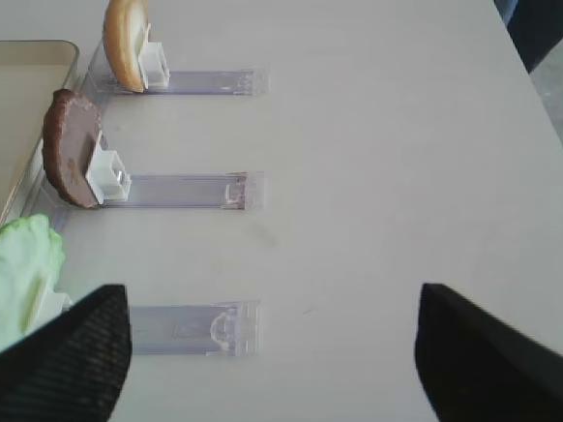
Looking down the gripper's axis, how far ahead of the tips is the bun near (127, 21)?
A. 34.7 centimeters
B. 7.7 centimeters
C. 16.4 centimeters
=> A. 34.7 centimeters
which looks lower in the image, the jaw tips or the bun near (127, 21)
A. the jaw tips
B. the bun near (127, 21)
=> A. the jaw tips
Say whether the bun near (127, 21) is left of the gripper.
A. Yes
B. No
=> A. Yes
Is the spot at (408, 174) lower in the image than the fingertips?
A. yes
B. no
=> B. no
